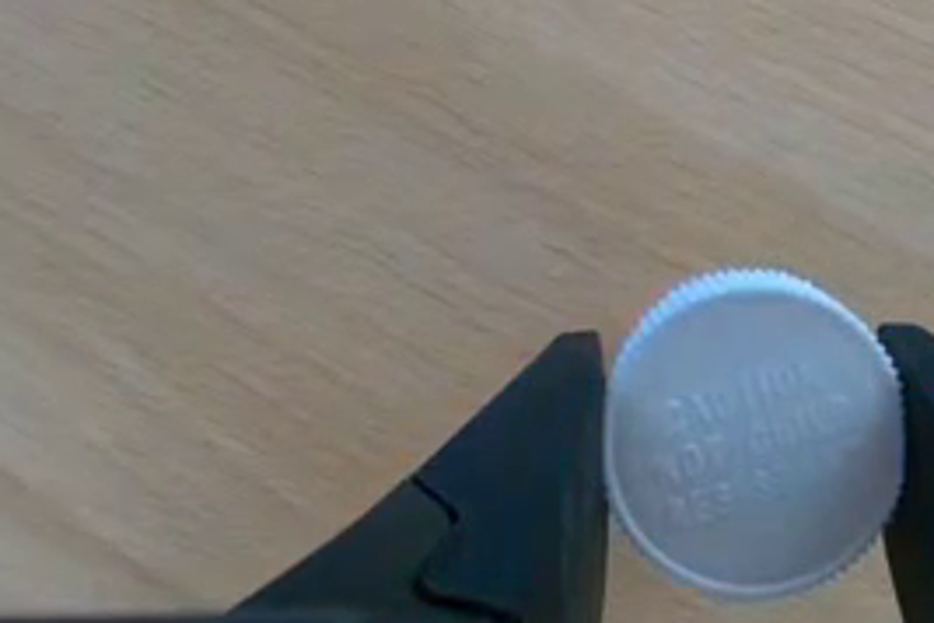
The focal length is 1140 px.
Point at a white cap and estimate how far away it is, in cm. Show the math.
Location: (750, 379)
Opposite edges: (753, 271), (753, 596)
Size in pixels = 596 - 271 = 325 px
True size ≈ 2.7 cm
Distance from the camera = focal length · true size / size in pixels = 1140 · 2.7 / 325 = 9.5 cm
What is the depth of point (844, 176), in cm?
16.8
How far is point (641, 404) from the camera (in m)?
0.10
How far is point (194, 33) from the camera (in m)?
0.16
